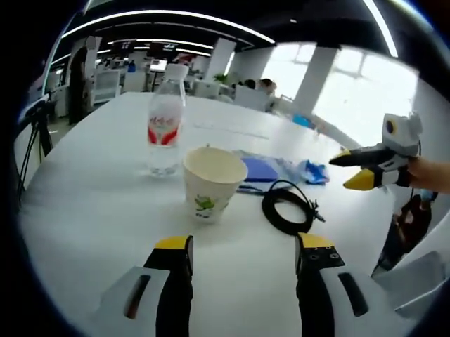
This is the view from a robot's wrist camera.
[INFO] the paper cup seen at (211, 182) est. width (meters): 0.06
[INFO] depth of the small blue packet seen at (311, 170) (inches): 17
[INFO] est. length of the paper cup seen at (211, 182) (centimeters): 9
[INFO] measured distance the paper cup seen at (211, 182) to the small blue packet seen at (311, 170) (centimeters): 38
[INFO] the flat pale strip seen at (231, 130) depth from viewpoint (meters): 0.51
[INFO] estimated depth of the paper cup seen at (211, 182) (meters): 0.14
